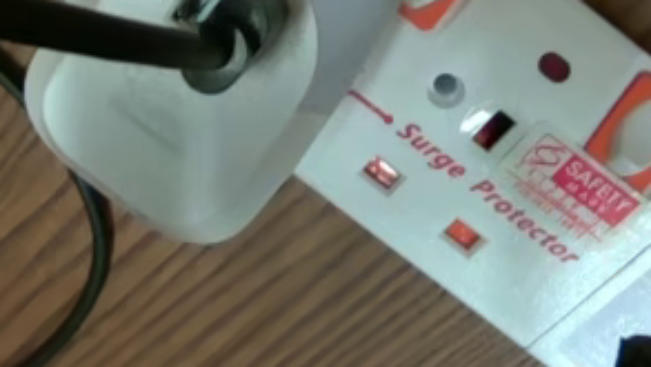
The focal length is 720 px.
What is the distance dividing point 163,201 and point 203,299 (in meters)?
0.08

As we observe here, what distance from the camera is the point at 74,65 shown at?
11.8cm

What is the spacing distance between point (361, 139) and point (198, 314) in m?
0.08

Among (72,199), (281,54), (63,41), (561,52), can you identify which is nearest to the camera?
(63,41)

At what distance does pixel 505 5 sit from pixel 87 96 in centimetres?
8.1

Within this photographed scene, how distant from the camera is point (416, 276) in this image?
0.20 m

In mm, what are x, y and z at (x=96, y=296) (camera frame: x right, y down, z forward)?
(-67, 33, 208)

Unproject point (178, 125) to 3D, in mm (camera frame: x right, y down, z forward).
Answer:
(-25, -10, 120)

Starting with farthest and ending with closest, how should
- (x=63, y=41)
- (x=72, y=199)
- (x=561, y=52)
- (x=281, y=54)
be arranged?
1. (x=72, y=199)
2. (x=561, y=52)
3. (x=281, y=54)
4. (x=63, y=41)

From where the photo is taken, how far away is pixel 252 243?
197 millimetres

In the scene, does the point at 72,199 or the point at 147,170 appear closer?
the point at 147,170

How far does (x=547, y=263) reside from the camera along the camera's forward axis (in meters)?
0.16

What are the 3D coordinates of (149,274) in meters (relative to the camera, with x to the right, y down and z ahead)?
(-0.050, 0.026, 0.205)

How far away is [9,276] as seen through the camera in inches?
8.29

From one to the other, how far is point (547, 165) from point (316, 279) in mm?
74

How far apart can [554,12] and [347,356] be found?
11.2 centimetres

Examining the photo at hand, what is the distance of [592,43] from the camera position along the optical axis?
0.475ft

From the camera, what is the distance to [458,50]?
0.14 metres

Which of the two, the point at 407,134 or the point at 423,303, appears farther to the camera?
the point at 423,303

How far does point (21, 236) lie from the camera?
204 millimetres

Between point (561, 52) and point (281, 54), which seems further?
point (561, 52)

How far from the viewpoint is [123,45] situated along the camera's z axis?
0.08 m

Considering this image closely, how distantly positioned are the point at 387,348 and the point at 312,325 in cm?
2.1
